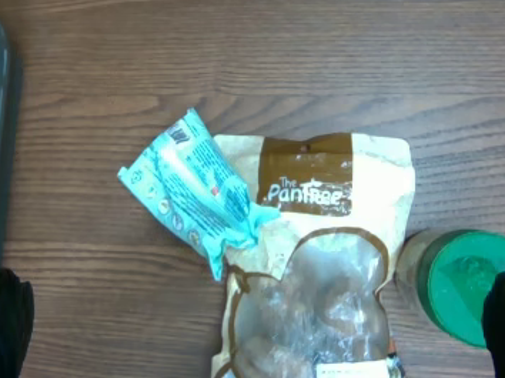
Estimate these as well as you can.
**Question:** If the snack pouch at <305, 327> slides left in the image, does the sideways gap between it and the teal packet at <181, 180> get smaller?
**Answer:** Yes.

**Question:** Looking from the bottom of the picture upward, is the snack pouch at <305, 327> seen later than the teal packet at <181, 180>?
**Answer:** No.

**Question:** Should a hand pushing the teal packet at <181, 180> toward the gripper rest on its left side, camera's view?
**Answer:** Yes.

